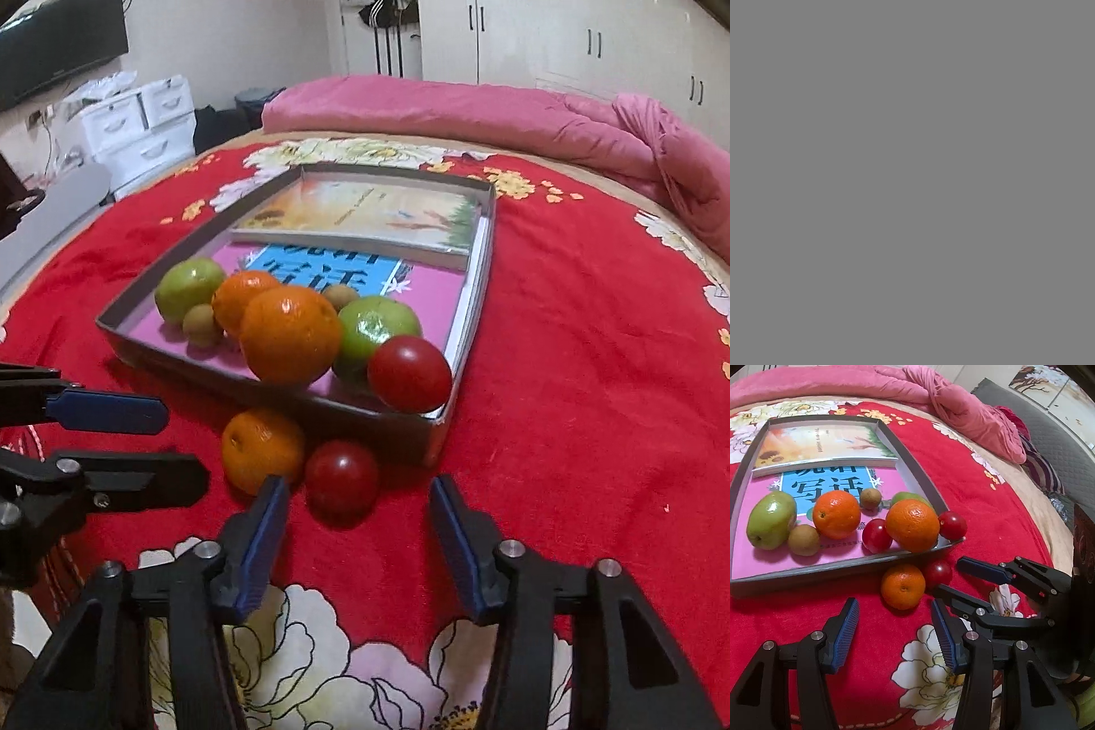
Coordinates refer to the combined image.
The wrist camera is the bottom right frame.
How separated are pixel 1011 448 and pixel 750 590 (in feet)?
3.049

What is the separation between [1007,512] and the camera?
0.322 meters

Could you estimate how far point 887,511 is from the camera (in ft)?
0.617

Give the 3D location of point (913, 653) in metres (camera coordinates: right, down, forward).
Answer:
(0.003, 0.091, 0.130)

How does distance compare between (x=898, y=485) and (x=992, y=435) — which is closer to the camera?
(x=898, y=485)

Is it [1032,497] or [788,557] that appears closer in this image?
[788,557]

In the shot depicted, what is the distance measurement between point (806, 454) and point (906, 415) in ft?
1.154

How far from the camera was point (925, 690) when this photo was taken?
0.114m

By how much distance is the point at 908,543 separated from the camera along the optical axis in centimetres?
12.3

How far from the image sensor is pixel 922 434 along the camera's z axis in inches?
13.65

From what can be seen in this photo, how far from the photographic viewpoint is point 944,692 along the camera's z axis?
120mm

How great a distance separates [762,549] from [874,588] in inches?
4.23

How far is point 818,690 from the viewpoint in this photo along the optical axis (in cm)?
3.8

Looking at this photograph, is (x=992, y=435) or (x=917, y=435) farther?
(x=992, y=435)

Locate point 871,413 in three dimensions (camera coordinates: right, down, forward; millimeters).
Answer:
(-90, -330, 322)

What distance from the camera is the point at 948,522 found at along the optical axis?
0.154m

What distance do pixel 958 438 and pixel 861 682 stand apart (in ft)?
1.919
